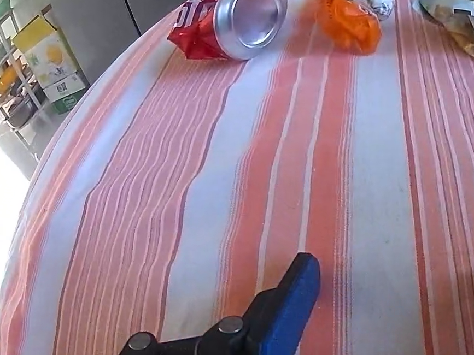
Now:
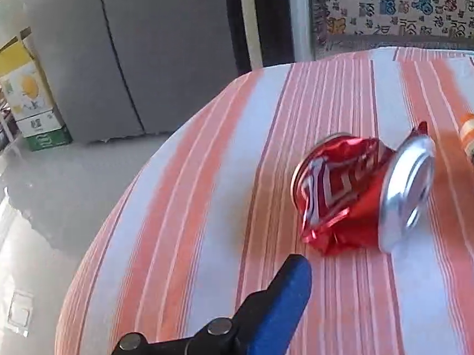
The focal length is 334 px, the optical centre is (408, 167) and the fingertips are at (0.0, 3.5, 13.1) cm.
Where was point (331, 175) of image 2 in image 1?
[197, 7]
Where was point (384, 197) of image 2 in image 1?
[216, 14]
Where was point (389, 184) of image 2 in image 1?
[220, 4]
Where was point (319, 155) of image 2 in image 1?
out of view
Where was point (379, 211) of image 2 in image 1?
[213, 24]
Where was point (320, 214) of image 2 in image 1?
[181, 29]
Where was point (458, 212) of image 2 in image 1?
[311, 38]
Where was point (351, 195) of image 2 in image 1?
[203, 17]
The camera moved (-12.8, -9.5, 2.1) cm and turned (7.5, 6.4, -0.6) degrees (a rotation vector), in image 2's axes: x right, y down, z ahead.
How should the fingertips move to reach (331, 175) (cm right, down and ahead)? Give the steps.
Match in image 1: (197, 7)
Lens distortion: too large to triangulate
Depth by eye ≈ 15.6 cm
Right of the camera = (x − centre x) × depth / focal length = (331 − 408) × 15.6 / 334 = -3.6 cm
Down from the camera = (y − centre y) × depth / focal length = (175 − 167) × 15.6 / 334 = 0.4 cm
Offset = (right, down, depth) − fingertips = (-3.6, 0.4, 15.6) − (0.0, 3.5, 13.1) = (-3.6, -3.1, 2.5) cm
Is that point where the fingertips would close? no
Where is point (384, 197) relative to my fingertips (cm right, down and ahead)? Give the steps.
Match in image 1: (216, 14)
Lens distortion: too large to triangulate
Depth by eye ≈ 14.2 cm
Right of the camera = (x − centre x) × depth / focal length = (384 − 408) × 14.2 / 334 = -1.0 cm
Down from the camera = (y − centre y) × depth / focal length = (197 − 167) × 14.2 / 334 = 1.3 cm
Offset = (right, down, depth) − fingertips = (-1.0, 1.3, 14.2) − (0.0, 3.5, 13.1) = (-1.0, -2.2, 1.1) cm
Is that point where the fingertips would close? no
